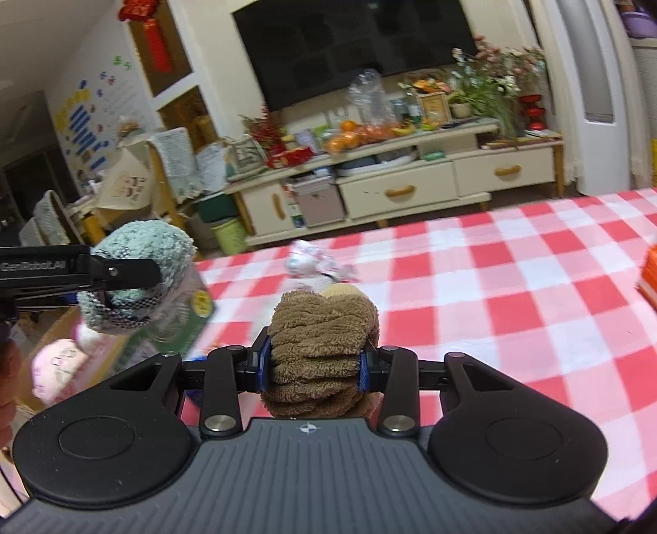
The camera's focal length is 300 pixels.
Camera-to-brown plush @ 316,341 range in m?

0.11 meters.

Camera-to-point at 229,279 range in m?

0.52 meters.

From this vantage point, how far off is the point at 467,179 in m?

1.22 meters.

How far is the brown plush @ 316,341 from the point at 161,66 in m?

2.15 meters.

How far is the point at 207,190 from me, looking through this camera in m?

1.76 meters.

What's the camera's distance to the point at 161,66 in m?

1.53 meters.

